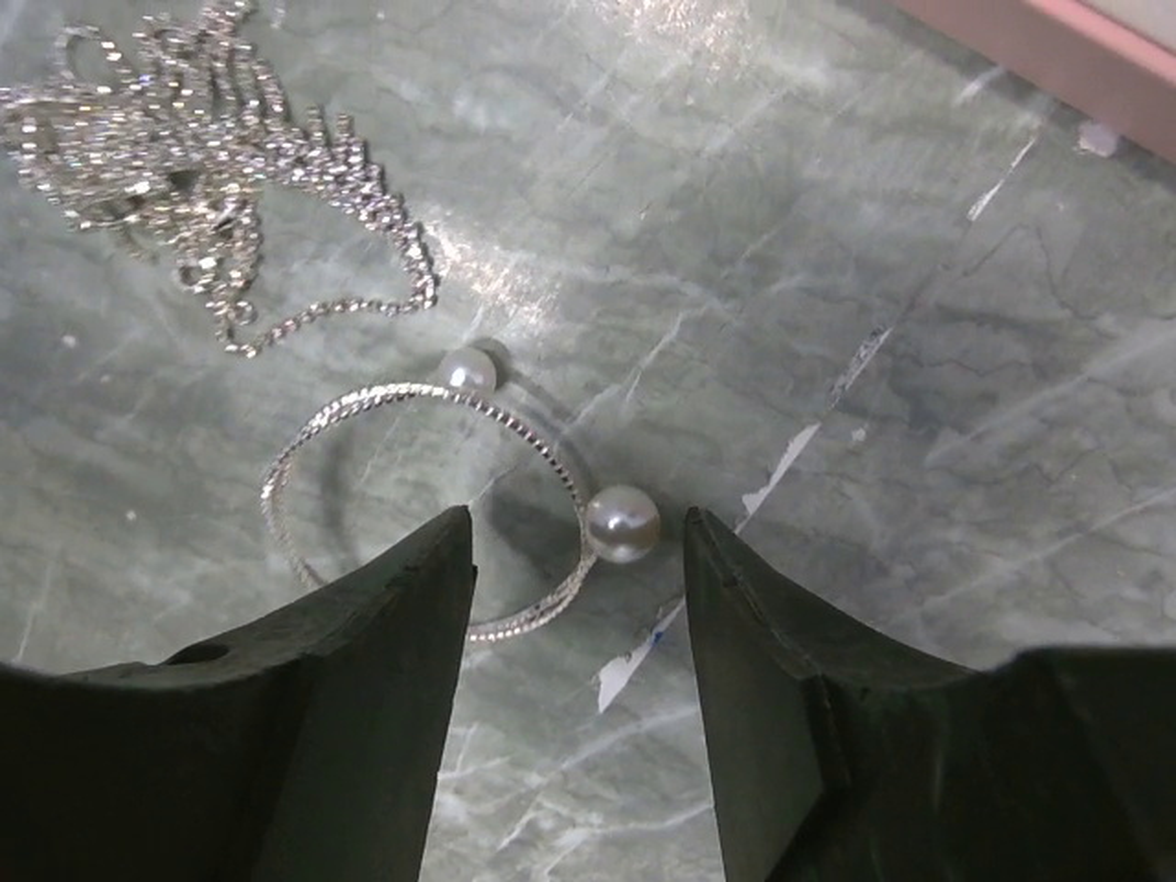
The pink box at 1075,54 is how far from the pearl at 621,515? -> About 102 millimetres
Judging by the image, how wide do you think the pearl at 621,515 is? -> About 15 millimetres
